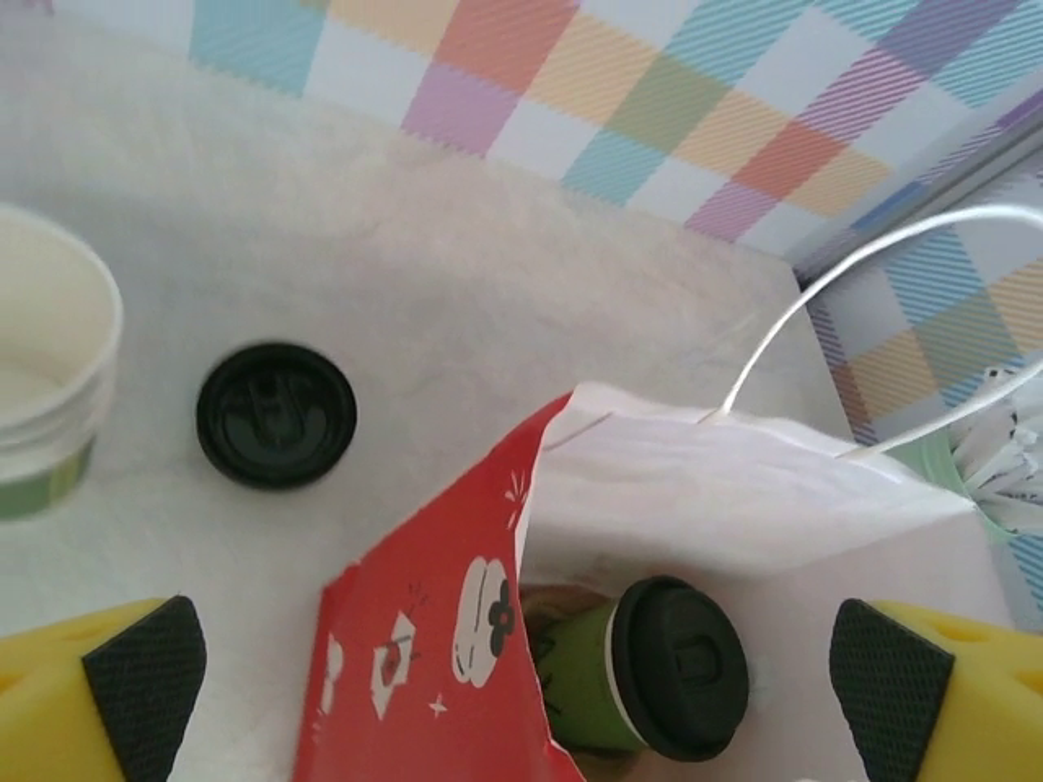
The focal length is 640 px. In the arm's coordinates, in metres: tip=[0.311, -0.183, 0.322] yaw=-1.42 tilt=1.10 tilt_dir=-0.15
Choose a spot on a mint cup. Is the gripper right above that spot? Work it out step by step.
Mint cup: pixel (59, 294)
Where the gripper would land: (203, 749)
Error right in the picture ≈ -0.107 m
Error up in the picture ≈ 0.148 m
Picture right, in the arm's axes = (cos(yaw), sin(yaw)) = (cos(-1.42), sin(-1.42)) = (0.150, -0.989)
Picture up, in the arm's axes = (-sin(yaw), cos(yaw)) = (0.989, 0.150)
Move = error right × picture right + error up × picture up = -0.107 × (0.150, -0.989) + 0.148 × (0.989, 0.150) = (0.130, 0.128) m
Target = tip + move = (0.311, -0.183) + (0.130, 0.128) = (0.441, -0.055) m
Distance to move = √(0.130² + 0.128²) = 0.182 m
Lined up (within 0.02 m)? 0.182 ≥ 0.02, so no
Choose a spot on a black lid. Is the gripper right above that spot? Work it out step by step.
Black lid: pixel (277, 414)
Where the gripper would land: (203, 749)
Error right in the picture ≈ -0.002 m
Error up in the picture ≈ 0.178 m
Picture right, in the arm's axes = (cos(yaw), sin(yaw)) = (cos(-1.42), sin(-1.42)) = (0.150, -0.989)
Picture up, in the arm's axes = (-sin(yaw), cos(yaw)) = (0.989, 0.150)
Move = error right × picture right + error up × picture up = -0.002 × (0.150, -0.989) + 0.178 × (0.989, 0.150) = (0.176, 0.029) m
Target = tip + move = (0.311, -0.183) + (0.176, 0.029) = (0.487, -0.154) m
Distance to move = √(0.176² + 0.029²) = 0.178 m
Lined up (within 0.02 m)? 0.178 ≥ 0.02, so no
